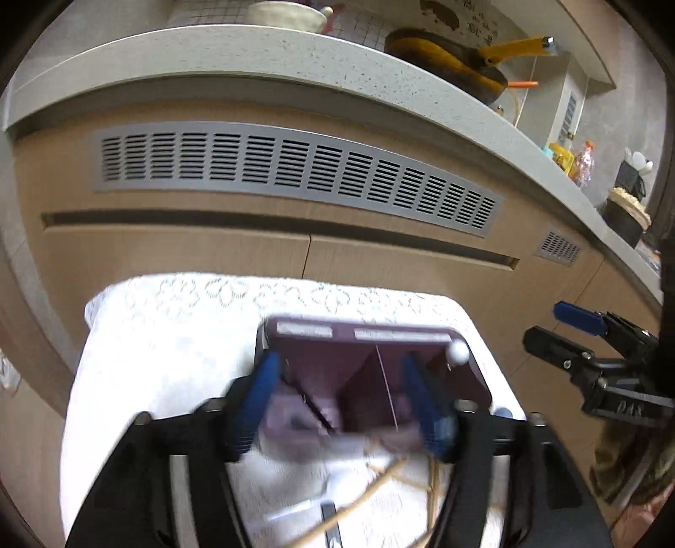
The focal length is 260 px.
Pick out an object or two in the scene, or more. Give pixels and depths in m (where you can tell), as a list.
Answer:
- white lace-covered table (168, 358)
- white ball-tipped utensil (459, 353): 0.209 m
- purple utensil holder (372, 367): 0.207 m

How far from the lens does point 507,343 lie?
0.717 meters

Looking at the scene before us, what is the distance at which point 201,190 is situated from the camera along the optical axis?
251 mm

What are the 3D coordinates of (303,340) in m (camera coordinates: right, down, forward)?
(-0.026, 0.041, 0.187)

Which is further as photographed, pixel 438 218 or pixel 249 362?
pixel 438 218

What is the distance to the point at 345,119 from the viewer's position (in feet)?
0.780

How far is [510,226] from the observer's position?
390 millimetres

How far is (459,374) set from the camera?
0.211m

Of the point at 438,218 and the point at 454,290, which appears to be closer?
the point at 438,218

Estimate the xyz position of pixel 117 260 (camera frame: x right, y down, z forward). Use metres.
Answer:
(-0.315, -0.035, 0.268)

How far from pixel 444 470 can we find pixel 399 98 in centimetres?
39.7

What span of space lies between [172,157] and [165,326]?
0.197 m

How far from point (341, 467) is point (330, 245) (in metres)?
0.268

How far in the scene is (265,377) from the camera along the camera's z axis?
10.0cm

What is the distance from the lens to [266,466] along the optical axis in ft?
0.608

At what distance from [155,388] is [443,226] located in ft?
1.401

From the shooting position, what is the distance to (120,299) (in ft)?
0.848

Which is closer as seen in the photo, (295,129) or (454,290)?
(295,129)
